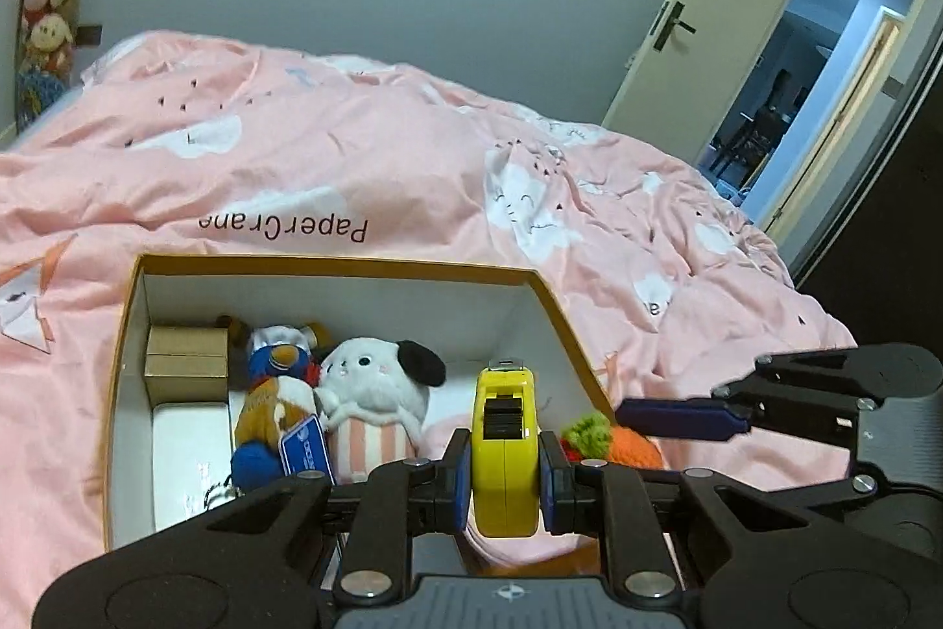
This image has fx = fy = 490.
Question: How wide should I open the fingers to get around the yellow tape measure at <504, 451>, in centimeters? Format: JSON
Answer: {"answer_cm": 1.8}

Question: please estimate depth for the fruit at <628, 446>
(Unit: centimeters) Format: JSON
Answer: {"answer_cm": 18.7}

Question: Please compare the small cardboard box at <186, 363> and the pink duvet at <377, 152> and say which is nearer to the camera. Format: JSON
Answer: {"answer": "small cardboard box"}

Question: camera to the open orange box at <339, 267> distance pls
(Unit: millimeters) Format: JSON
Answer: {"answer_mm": 305}

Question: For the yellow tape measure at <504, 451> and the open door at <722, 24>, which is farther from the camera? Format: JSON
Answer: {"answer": "open door"}

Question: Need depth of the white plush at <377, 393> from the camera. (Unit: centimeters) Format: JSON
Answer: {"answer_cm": 29.8}

